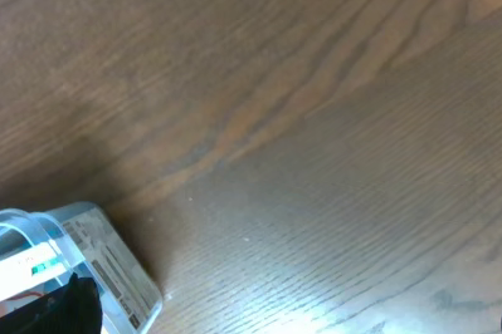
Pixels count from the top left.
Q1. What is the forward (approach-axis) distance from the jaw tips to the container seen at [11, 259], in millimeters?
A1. 134

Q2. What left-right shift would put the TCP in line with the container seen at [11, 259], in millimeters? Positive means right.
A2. -183

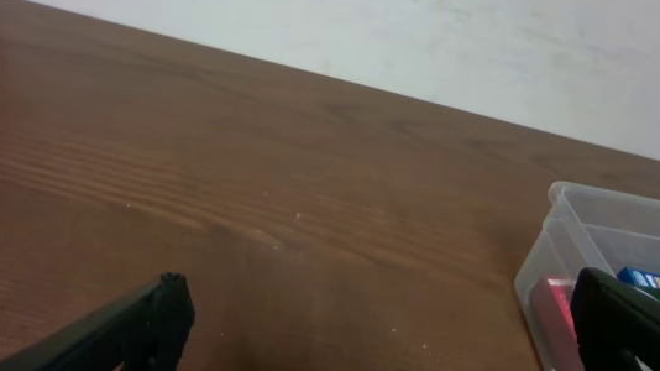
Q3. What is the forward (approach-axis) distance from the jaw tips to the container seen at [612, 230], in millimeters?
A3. 193

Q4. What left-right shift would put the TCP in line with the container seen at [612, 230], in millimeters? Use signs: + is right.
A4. 196

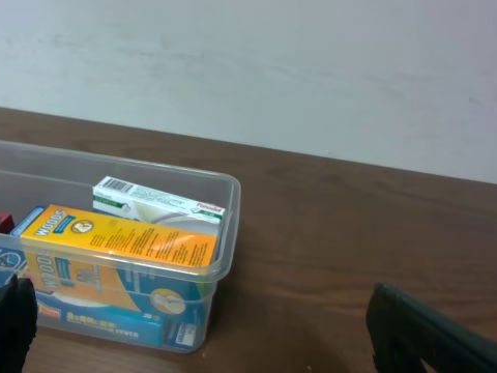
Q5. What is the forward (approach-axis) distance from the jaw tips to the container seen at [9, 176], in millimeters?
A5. 244

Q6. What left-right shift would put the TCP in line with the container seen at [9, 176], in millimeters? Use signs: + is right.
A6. -199

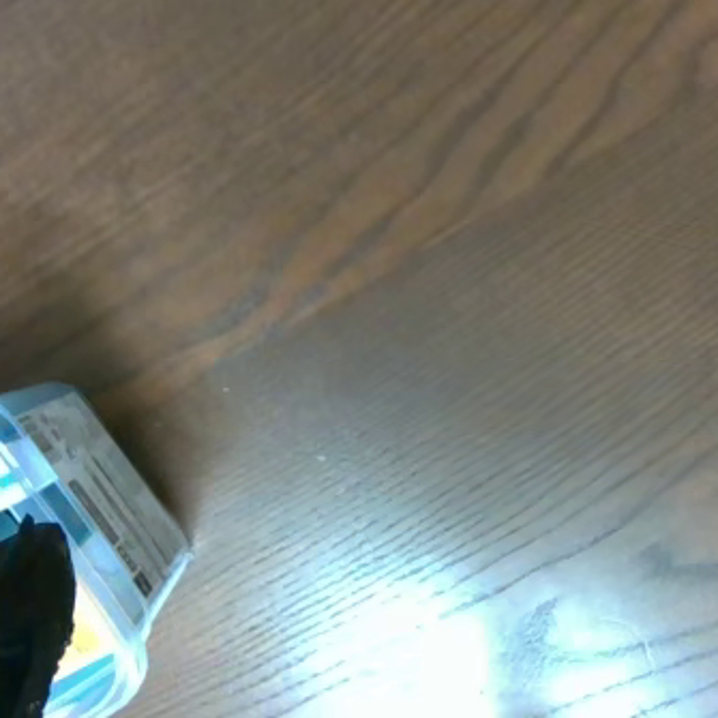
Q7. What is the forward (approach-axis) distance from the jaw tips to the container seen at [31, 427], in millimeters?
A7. 163

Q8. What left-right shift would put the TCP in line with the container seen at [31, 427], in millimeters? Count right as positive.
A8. -154

